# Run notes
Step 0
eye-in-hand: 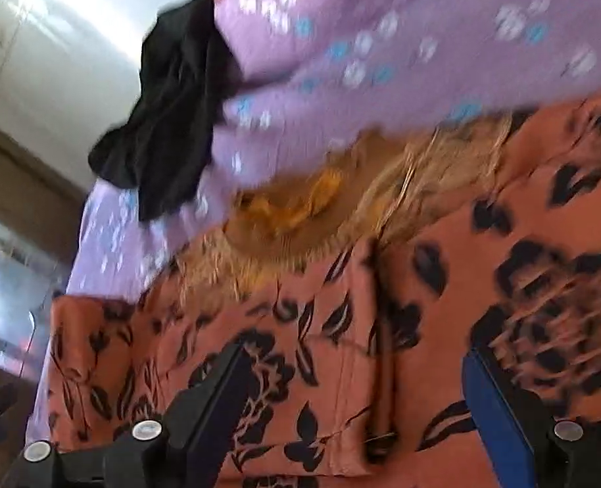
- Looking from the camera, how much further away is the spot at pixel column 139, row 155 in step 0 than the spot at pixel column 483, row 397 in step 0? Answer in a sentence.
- Seen from the camera, the spot at pixel column 139, row 155 in step 0 lies further off than the spot at pixel column 483, row 397 in step 0 by about 15.4 inches.
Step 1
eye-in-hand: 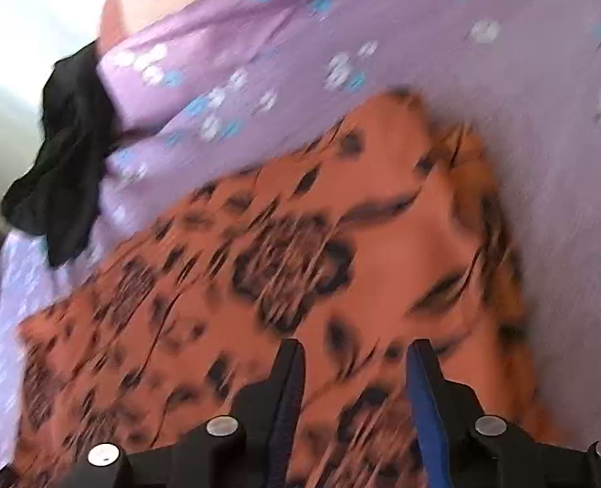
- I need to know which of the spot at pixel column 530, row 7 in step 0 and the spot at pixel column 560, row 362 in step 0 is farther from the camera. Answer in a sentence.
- From the camera's viewpoint, the farther of the spot at pixel column 530, row 7 in step 0 and the spot at pixel column 560, row 362 in step 0 is the spot at pixel column 530, row 7 in step 0.
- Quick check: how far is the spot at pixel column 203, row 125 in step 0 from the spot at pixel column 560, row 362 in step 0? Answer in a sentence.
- The distance separating the spot at pixel column 203, row 125 in step 0 and the spot at pixel column 560, row 362 in step 0 is roughly 17.5 inches.
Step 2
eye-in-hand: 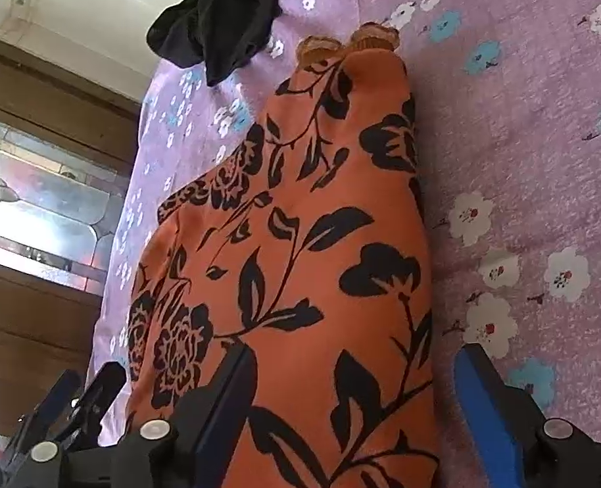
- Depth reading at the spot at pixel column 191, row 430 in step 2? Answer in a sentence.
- The distance from the camera to the spot at pixel column 191, row 430 in step 2 is 3.2 inches.
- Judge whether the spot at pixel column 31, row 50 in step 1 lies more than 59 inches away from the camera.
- No
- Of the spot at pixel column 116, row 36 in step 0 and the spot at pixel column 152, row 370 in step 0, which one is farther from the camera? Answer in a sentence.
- Between the spot at pixel column 152, row 370 in step 0 and the spot at pixel column 116, row 36 in step 0, the one lying at greater depth is the spot at pixel column 116, row 36 in step 0.
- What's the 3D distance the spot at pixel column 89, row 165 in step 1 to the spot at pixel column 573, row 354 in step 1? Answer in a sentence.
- Between the spot at pixel column 89, row 165 in step 1 and the spot at pixel column 573, row 354 in step 1, the distance is 22.2 inches.
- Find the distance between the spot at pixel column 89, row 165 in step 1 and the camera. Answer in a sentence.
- The spot at pixel column 89, row 165 in step 1 sits 19.6 inches from the camera.
